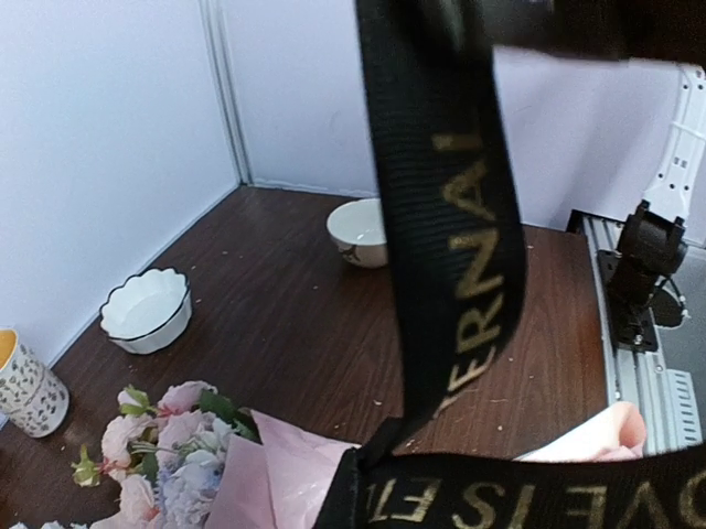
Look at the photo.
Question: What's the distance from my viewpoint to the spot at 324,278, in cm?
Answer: The estimated depth of the spot at 324,278 from the camera is 51.6 cm.

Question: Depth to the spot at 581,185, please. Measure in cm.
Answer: The spot at 581,185 has a depth from the camera of 57.3 cm.

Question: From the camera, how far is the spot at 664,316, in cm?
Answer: The spot at 664,316 sits 39.9 cm from the camera.

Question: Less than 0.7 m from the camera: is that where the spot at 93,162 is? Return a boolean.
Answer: true

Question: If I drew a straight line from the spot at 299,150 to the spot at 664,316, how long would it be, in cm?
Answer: As the crow flies, the spot at 299,150 to the spot at 664,316 is 72.9 cm.

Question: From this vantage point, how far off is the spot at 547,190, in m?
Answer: The spot at 547,190 sits 0.606 m from the camera.

